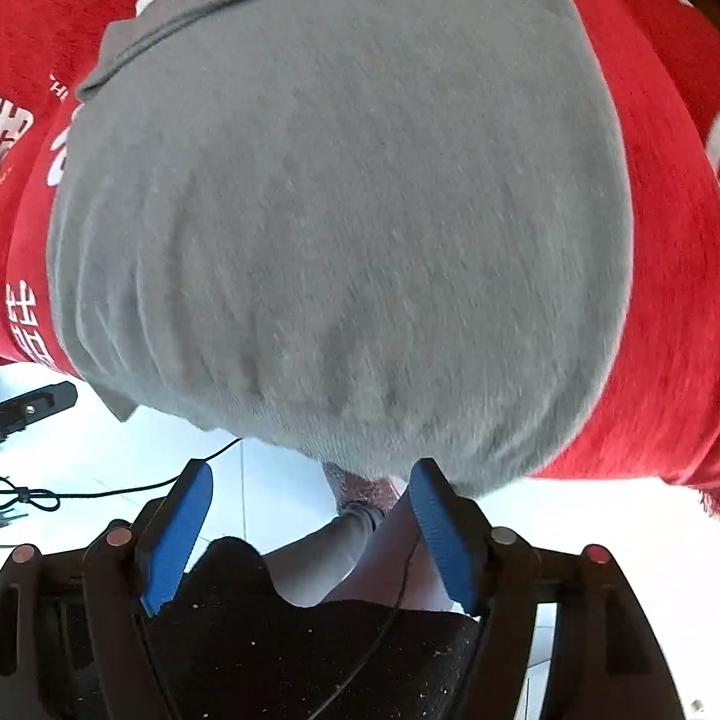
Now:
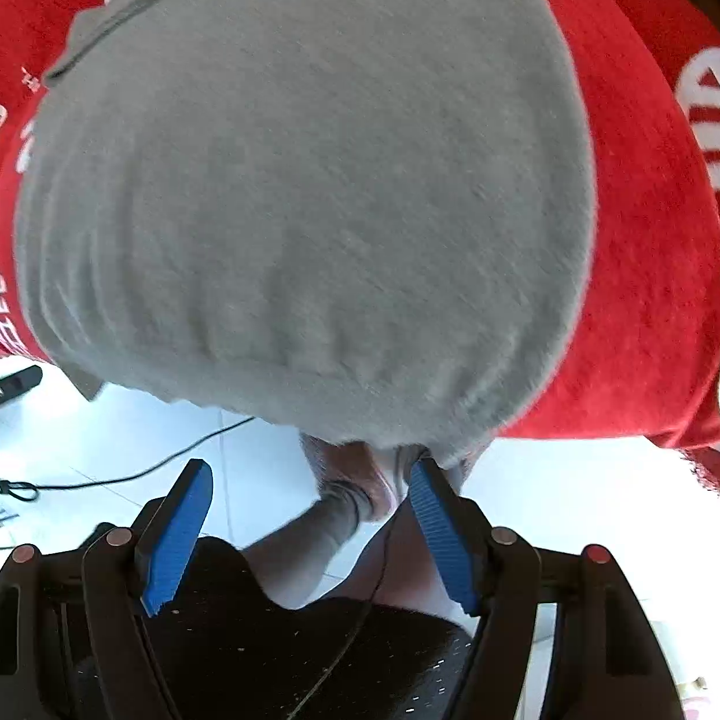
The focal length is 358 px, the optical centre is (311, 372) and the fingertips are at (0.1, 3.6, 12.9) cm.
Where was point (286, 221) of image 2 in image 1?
[341, 277]
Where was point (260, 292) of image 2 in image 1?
[313, 344]
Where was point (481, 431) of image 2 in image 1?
[510, 476]
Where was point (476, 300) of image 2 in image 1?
[517, 366]
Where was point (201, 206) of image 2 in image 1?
[255, 251]
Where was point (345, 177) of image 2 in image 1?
[399, 240]
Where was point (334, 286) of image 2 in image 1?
[385, 344]
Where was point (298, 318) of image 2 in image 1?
[350, 371]
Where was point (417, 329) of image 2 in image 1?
[461, 388]
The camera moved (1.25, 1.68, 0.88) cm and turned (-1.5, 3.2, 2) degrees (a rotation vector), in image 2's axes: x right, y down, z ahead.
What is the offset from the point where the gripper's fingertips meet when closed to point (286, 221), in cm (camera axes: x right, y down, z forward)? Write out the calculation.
In image 1: (341, 277)
Lens distortion: too large to triangulate
Depth ≈ 12.5 cm
Right of the camera ≈ -0.9 cm
Down from the camera ≈ -5.7 cm
From the fingertips = (right, down, depth) - fingertips = (-0.9, -5.7, 12.5) - (0.1, 3.6, 12.9) = (-1.0, -9.3, -0.4) cm
Between the fingers? no
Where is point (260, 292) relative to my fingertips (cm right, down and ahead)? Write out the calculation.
In image 1: (313, 344)
Lens distortion: small
Without the rotation = (313, 344) rotated by (1.5, -3.2, -2) degrees = (292, 335)
Parallax in y = 335 - 292 = 43 px
Pixels from centre = 335 - 372 = -37 px
Depth = (focal length * move down - pixels from centre * move ahead) / parallax = (358 * 1.68 - (-37) * 0.88) / 43 = (601.44 - (-32.56)) / 43 = 634 / 43 = 14.7 cm
Right of the camera ≈ -2.2 cm
Down from the camera ≈ -3.4 cm
From the fingertips = (right, down, depth) - fingertips = (-2.2, -3.4, 14.7) - (0.1, 3.6, 12.9) = (-2.3, -7.0, 1.8) cm
Between the fingers? no
